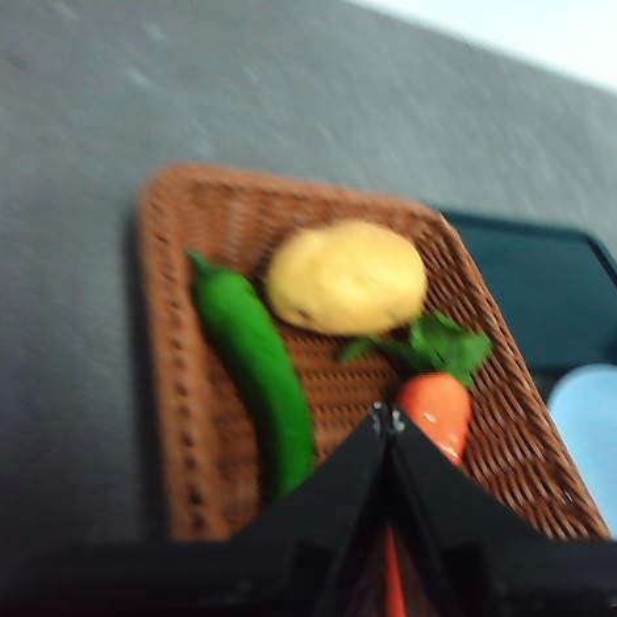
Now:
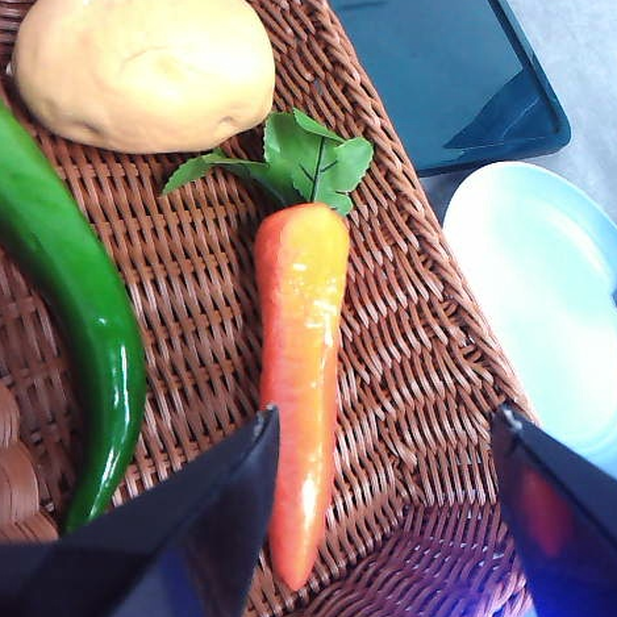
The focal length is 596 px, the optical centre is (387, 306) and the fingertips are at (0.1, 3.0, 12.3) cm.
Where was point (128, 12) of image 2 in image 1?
[341, 247]
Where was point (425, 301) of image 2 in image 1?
[529, 462]
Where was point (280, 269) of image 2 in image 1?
[416, 417]
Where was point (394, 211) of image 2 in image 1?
[505, 388]
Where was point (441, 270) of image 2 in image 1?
[543, 434]
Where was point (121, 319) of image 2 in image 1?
[305, 435]
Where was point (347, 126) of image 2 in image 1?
[473, 326]
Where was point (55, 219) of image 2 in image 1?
[277, 364]
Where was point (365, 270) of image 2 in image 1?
[479, 433]
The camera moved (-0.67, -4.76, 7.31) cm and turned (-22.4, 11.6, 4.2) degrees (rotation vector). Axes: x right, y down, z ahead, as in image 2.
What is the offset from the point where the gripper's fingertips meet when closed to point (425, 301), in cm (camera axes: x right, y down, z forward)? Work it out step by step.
Match in image 1: (529, 462)
Lens distortion: small
With the camera's turn undone = (529, 462) rotated by (22.4, -11.6, -4.2) degrees = (405, 218)
Parallax in y = 218 − 301 = -83 px
Pixels from centre = 218 − 306 = -88 px
Depth = (focal length × move down − pixels from centre × move ahead) ÷ parallax = (596 × (-4.76) − (-88) × 7.31) ÷ (-83) = (-2836.96 − (-643.28)) ÷ (-83) = -2193.68 ÷ (-83) = 26.4 cm
Right of the camera = (x − centre x) × depth ÷ focal length = (425 − 387) × 26.4 ÷ 596 = 1.7 cm
Down from the camera = (y − centre y) × depth ÷ focal length = (301 − 306) × 26.4 ÷ 596 = -0.2 cm
From the fingertips = (right, down, depth) − fingertips = (1.7, -0.2, 26.4) − (0.1, 3.0, 12.3) = (1.6, -3.2, 14.1) cm
Between the fingers? no
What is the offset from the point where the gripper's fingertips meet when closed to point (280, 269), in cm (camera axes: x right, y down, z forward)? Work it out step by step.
Match in image 1: (416, 417)
Lens distortion: small
With the camera's turn undone = (416, 417) rotated by (22.4, -11.6, -4.2) degrees = (292, 182)
Parallax in y = 182 − 269 = -87 px
Pixels from centre = 182 − 306 = -124 px
Depth = (focal length × move down − pixels from centre × move ahead) ÷ parallax = (596 × (-4.76) − (-124) × 7.31) ÷ (-87) = (-2836.96 − (-906.44)) ÷ (-87) = -1930.52 ÷ (-87) = 22.2 cm
Right of the camera = (x − centre x) × depth ÷ focal length = (280 − 387) × 22.2 ÷ 596 = -4.0 cm
Down from the camera = (y − centre y) × depth ÷ focal length = (269 − 306) × 22.2 ÷ 596 = -1.4 cm
From the fingertips = (right, down, depth) − fingertips = (-4.0, -1.4, 22.2) − (0.1, 3.0, 12.3) = (-4.1, -4.4, 9.9) cm
Between the fingers? no
